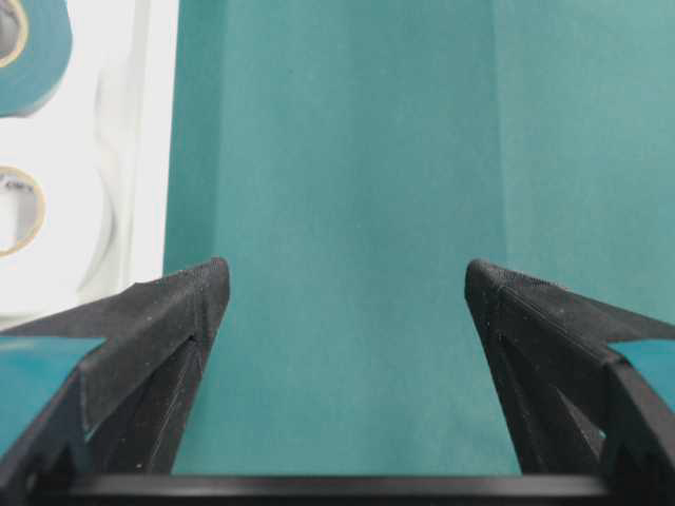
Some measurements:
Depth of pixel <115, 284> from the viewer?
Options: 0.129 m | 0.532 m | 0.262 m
0.262 m

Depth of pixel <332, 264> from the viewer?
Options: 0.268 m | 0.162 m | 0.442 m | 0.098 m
0.268 m

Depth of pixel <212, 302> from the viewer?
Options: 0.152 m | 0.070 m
0.152 m

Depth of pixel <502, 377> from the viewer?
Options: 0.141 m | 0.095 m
0.141 m

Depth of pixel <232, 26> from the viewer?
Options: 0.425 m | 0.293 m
0.293 m

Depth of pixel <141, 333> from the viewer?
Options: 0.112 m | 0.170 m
0.112 m

